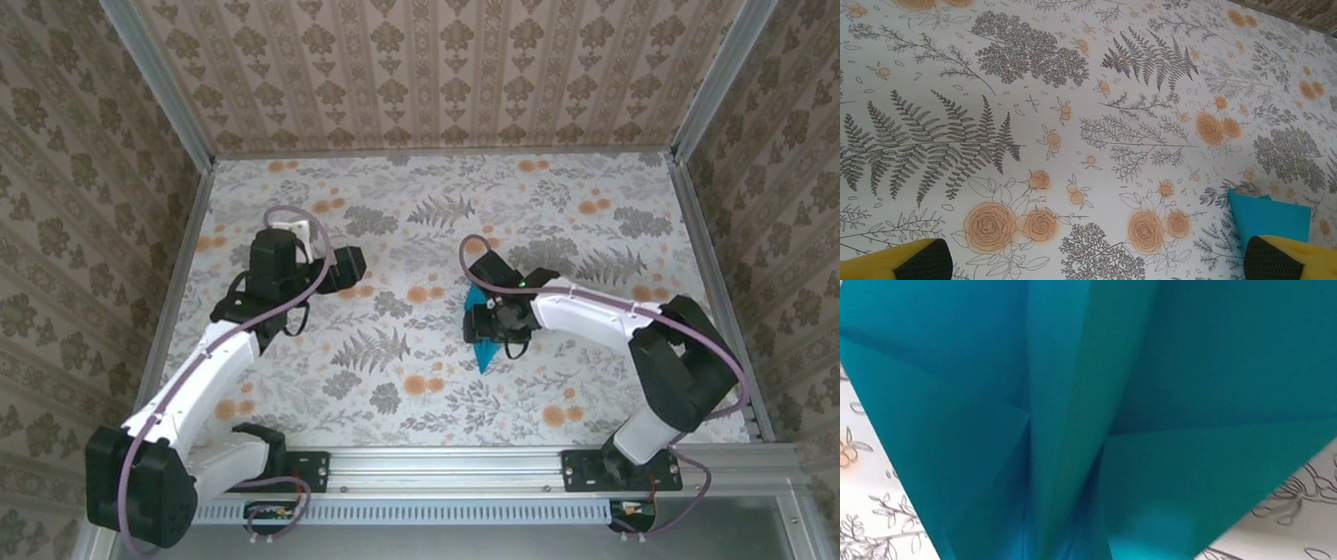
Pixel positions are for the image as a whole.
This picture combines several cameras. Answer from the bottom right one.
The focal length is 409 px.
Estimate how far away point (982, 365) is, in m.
0.087
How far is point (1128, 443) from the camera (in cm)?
9.6
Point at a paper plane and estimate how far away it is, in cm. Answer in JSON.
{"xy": [1101, 358], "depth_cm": 7.8}
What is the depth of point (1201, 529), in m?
0.095
